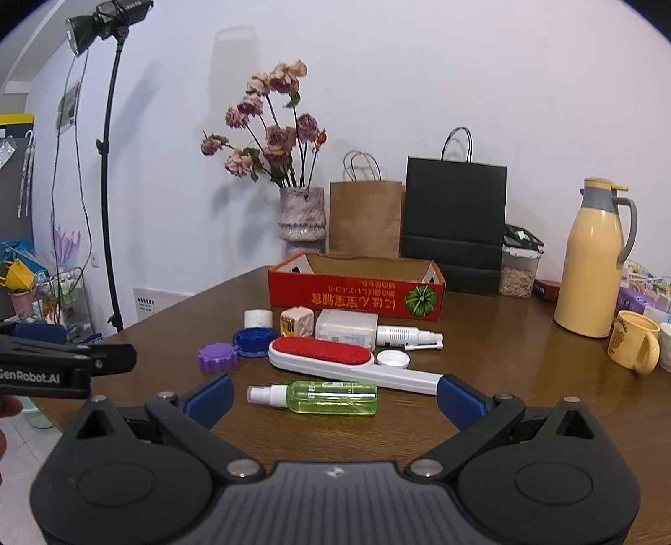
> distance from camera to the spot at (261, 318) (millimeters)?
454 millimeters
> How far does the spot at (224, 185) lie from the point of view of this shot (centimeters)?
96.7 centimeters
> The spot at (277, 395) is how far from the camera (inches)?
11.5 inches
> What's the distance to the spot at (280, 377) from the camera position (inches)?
14.3 inches
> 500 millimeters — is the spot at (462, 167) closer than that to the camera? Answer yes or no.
No
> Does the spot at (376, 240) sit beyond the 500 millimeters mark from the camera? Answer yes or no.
Yes
